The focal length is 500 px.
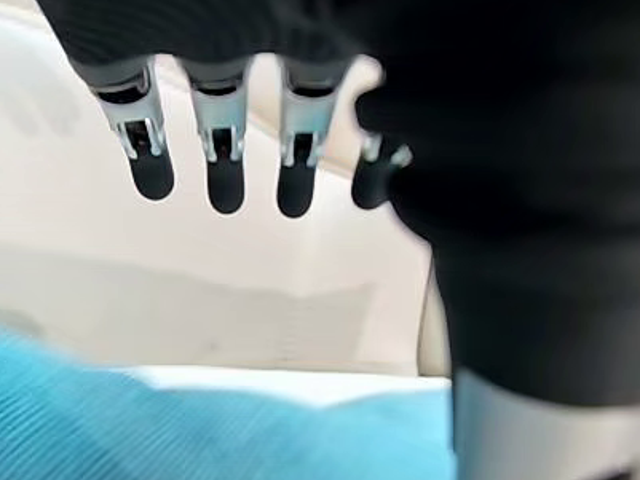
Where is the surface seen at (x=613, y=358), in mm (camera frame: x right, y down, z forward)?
(26, 11, 46)

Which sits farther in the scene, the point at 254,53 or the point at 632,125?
the point at 254,53

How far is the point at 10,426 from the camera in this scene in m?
0.126

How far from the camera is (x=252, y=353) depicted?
36.8 centimetres

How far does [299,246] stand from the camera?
0.401 m

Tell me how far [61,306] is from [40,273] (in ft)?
0.068

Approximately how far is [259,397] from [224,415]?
2.5 cm

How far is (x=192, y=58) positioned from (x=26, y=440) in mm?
109

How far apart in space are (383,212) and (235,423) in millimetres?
358

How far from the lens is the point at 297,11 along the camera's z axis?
6.3cm

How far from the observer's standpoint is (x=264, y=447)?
152 mm

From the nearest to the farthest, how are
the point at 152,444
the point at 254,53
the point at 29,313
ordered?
the point at 254,53 < the point at 152,444 < the point at 29,313

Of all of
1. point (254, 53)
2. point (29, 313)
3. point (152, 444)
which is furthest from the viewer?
point (29, 313)

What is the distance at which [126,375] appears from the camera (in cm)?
15.3

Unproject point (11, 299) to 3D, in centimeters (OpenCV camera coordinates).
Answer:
(-15.8, 3.0, 24.8)

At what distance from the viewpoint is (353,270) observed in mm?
454

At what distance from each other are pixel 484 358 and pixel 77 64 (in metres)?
0.091

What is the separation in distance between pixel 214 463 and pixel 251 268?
229 mm

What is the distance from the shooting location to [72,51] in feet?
0.298

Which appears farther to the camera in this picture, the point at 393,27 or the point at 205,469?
the point at 205,469

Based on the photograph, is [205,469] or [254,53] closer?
[254,53]

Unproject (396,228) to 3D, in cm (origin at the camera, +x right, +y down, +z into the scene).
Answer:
(7.6, -1.0, 50.7)

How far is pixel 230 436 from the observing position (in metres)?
0.149
